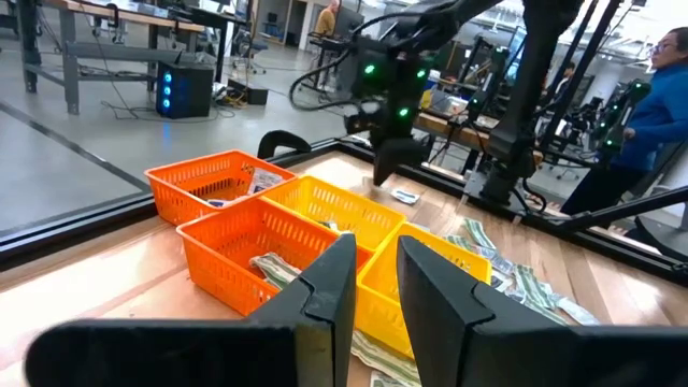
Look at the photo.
(1) Where along the depth axis is the point at <306, 148>, counting from the camera? Give it in centimeters. Number only.
Solution: 69.7
(2) Where along the depth axis is the point at <446, 248>, counting from the camera? Give it in centimeters. Number only.
Solution: 41.0
(3) Where along the depth axis is the point at <220, 272>, counting from the camera? Give it in centimeters. Number only.
Solution: 29.5
(4) Where along the depth axis is the point at <42, 167>, counting from the camera? Give it in centimeters. Number only.
Solution: 178.4
(5) Where along the depth axis is the point at <97, 52>, counting from the camera? Give it in centimeters. Number only.
Solution: 246.5
(6) Where along the depth axis is the point at <398, 120>, counting from the camera? Give it in centimeters. Number only.
Solution: 52.2
(7) How far do you reckon the point at <306, 148> is from the point at <398, 120>? Give it in centimeters. Number only.
Solution: 23.5
(8) So how far away from us is the point at <323, 161> in this picture? Give it in centimeters. Number only.
Solution: 71.1
